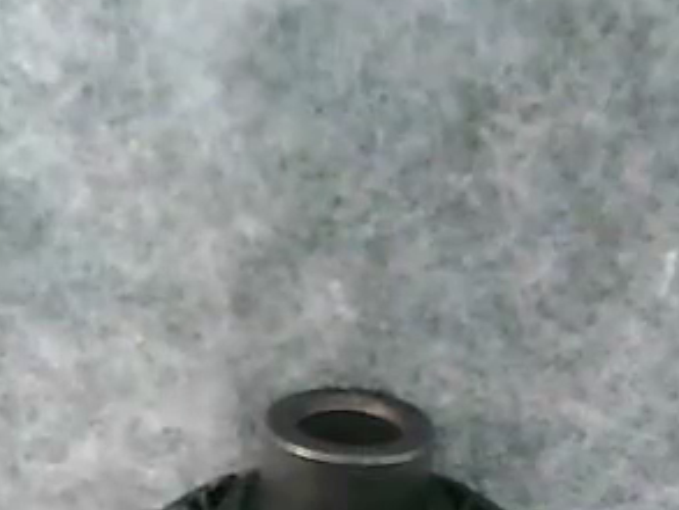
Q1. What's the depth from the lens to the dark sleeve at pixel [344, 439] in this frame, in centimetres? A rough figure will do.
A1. 11

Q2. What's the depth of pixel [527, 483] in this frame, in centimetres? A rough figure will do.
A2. 12

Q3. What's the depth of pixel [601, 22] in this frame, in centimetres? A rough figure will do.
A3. 10

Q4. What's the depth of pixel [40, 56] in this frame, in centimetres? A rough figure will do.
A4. 11

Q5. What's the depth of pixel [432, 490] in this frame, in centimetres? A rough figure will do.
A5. 11

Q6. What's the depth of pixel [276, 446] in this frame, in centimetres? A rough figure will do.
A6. 10

